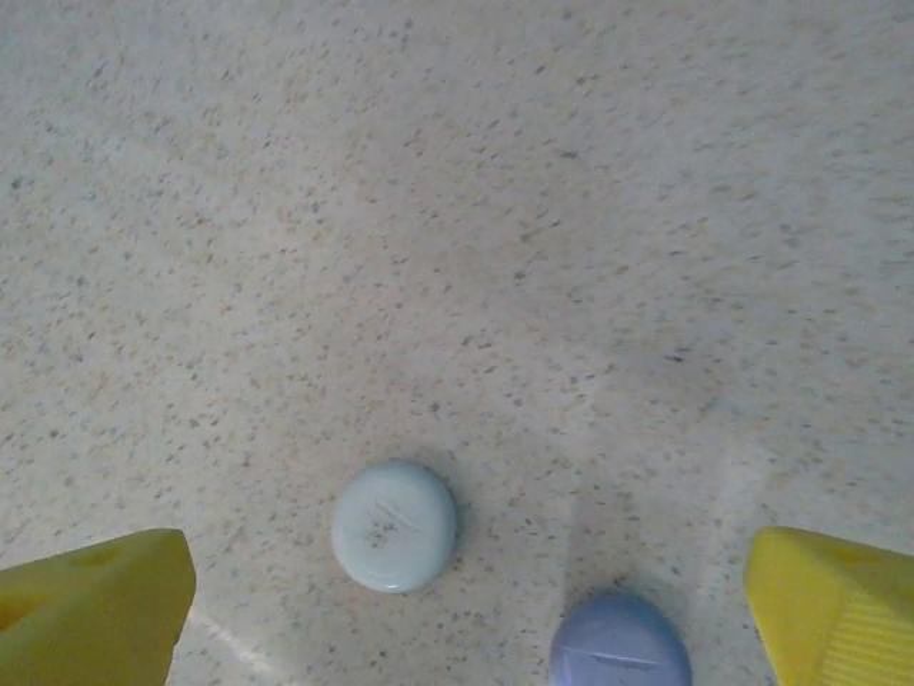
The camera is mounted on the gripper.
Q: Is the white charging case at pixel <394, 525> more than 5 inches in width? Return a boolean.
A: false
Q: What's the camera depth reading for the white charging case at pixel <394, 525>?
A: The depth is 8.3 inches.
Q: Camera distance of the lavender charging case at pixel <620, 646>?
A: Roughly 7.6 inches from the viewpoint.
